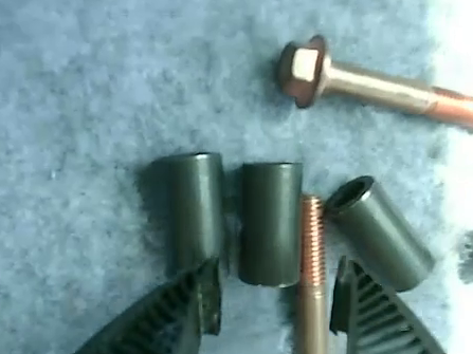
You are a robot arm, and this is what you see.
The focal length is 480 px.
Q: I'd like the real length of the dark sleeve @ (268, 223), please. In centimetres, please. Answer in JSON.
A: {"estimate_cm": 3.4}
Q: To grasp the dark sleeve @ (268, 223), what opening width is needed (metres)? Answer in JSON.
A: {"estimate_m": 0.017}
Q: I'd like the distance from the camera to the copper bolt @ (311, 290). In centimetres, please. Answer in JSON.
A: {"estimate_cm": 14.1}
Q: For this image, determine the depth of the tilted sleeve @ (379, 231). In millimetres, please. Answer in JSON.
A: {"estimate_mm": 137}
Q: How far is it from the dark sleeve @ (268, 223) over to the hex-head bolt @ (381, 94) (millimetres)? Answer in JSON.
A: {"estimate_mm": 50}
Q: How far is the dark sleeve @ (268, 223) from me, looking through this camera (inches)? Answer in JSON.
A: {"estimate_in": 5.1}
